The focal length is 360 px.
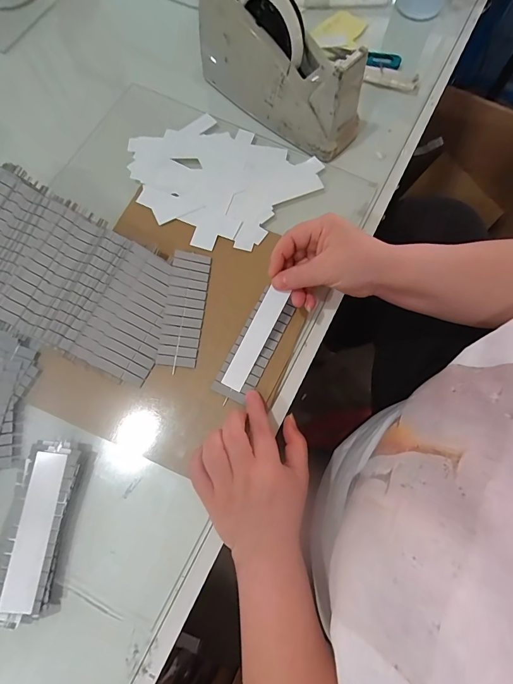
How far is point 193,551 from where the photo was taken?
0.329 meters

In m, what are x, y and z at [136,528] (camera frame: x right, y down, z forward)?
(-0.110, 0.171, 0.332)

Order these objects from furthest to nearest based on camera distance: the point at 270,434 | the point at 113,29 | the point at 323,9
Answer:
the point at 113,29, the point at 323,9, the point at 270,434

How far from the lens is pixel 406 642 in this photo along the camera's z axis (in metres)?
0.207

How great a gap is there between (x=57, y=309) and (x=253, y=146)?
0.297m

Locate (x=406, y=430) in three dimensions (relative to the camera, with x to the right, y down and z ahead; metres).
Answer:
(0.127, 0.075, 0.306)

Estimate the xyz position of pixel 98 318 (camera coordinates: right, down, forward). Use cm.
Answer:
(-15.4, -2.3, 35.4)

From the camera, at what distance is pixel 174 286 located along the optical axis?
38.1 centimetres

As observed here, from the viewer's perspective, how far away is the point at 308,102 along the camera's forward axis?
1.337 feet

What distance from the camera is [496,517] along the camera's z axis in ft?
0.686

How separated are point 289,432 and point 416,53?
1.923 feet

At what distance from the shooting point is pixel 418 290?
35.1 cm

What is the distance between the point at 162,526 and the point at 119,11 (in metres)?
0.748

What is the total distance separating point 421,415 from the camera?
0.301m

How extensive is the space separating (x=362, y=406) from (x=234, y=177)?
0.824 metres

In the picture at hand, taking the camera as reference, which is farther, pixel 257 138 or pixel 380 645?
pixel 257 138

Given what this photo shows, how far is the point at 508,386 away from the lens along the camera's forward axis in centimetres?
25.8

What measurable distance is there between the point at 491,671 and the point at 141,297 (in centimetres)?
36.3

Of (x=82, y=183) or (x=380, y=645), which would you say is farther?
(x=82, y=183)

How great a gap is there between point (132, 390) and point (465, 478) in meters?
0.288

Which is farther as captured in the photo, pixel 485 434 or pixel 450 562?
pixel 485 434

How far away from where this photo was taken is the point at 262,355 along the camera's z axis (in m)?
0.369

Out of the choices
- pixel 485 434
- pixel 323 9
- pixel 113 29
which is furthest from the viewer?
pixel 113 29
